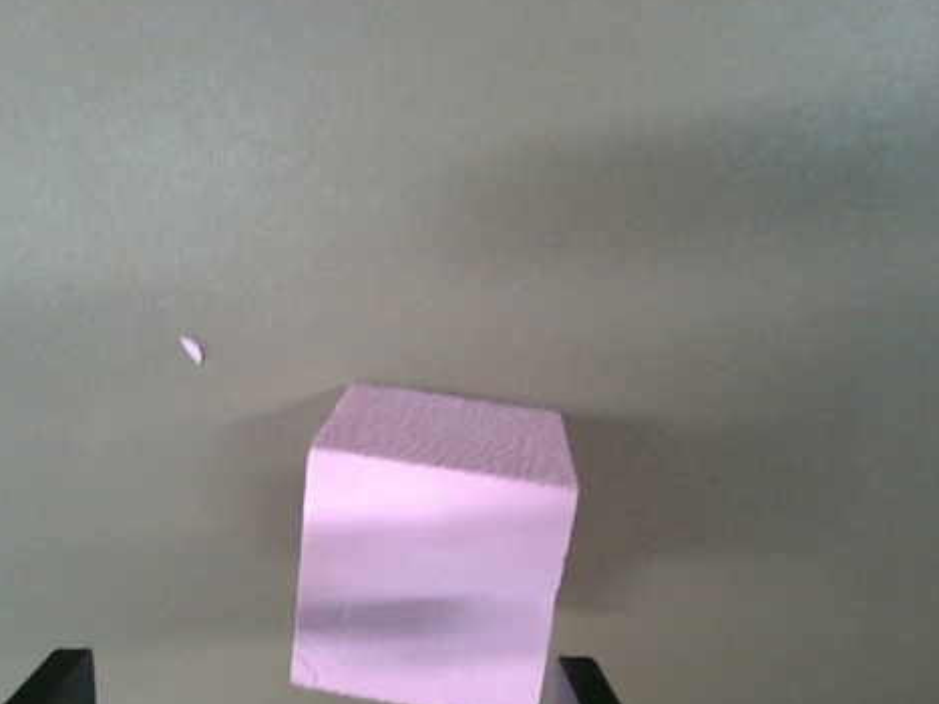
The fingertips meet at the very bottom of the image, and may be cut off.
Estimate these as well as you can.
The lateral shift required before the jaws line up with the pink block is 0.025 m right.
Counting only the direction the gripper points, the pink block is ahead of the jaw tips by 0.011 m.
